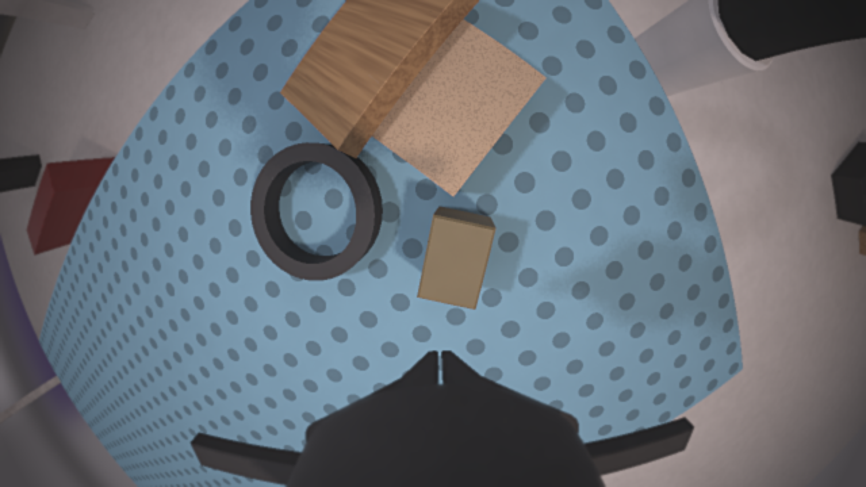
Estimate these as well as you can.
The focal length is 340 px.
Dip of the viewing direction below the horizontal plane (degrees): 76
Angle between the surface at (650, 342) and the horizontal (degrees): 0
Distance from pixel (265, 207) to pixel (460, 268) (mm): 155
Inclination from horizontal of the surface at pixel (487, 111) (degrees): 0
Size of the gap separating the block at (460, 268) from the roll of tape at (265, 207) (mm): 40
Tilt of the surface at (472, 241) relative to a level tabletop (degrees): 0
